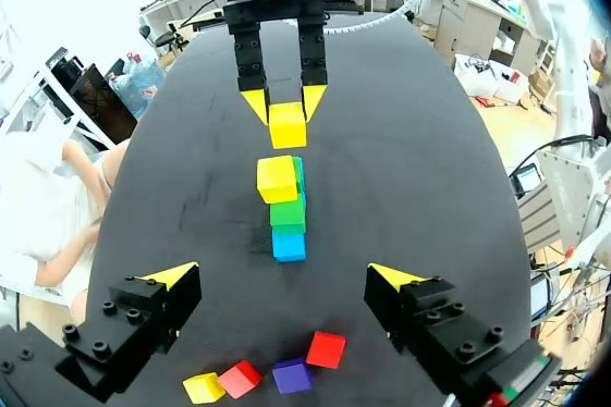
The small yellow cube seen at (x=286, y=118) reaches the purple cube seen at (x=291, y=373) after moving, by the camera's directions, 0.4 cm right, 23.0 cm down and 3.6 cm back.
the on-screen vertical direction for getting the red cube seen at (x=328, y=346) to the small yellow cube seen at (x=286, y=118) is up
